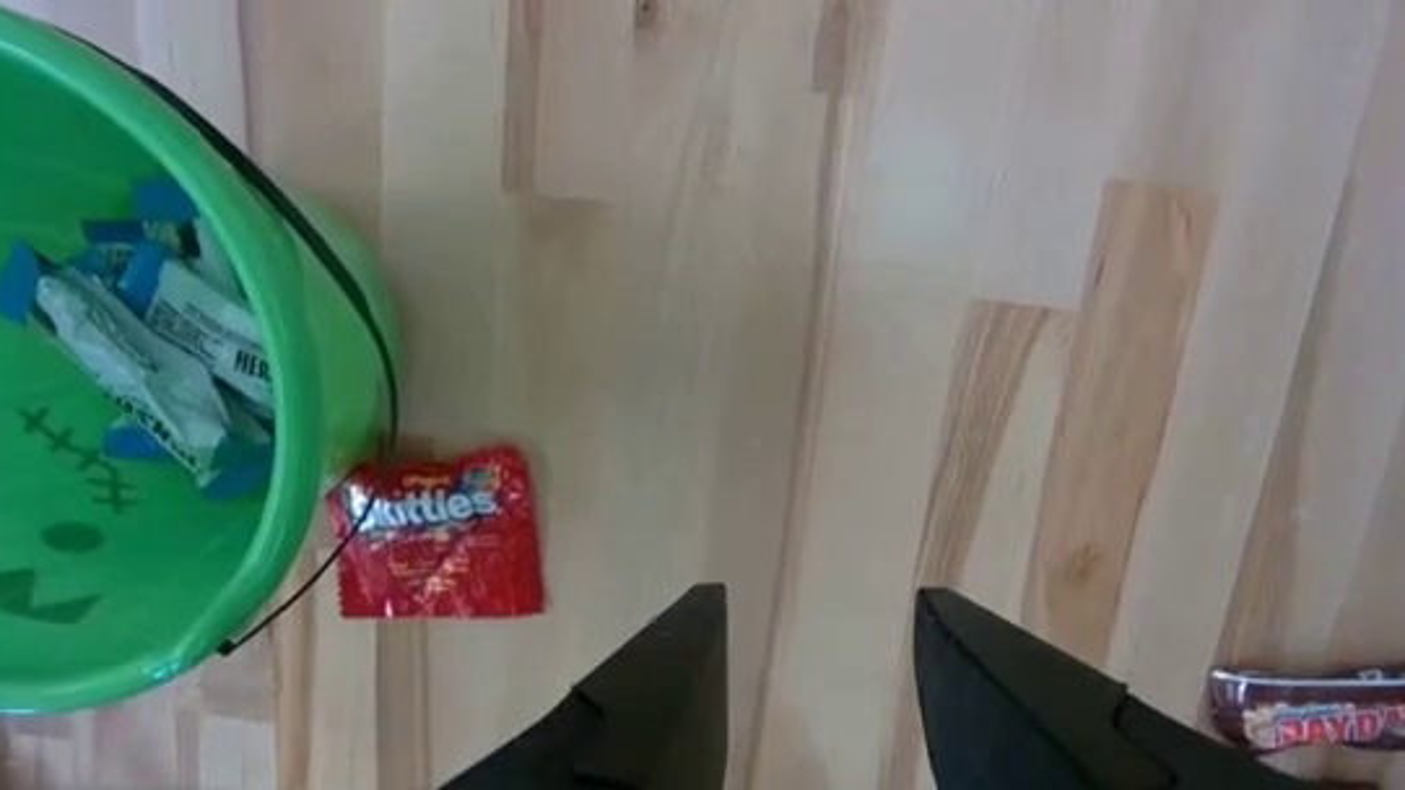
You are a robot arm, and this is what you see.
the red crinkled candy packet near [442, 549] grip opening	8 cm
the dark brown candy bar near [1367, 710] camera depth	33 cm
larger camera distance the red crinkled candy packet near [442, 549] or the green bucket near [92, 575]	the red crinkled candy packet
